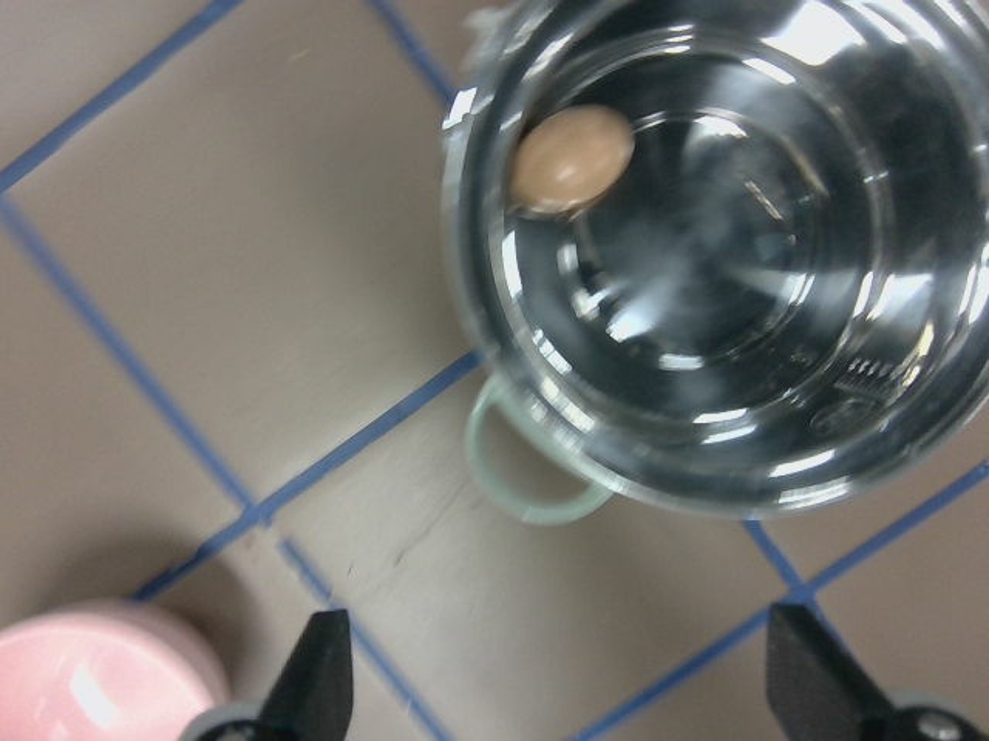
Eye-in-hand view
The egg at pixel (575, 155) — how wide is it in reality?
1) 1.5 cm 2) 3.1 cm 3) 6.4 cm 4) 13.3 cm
3
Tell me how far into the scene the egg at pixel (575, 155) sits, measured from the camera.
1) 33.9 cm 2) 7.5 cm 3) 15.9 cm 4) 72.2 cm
1
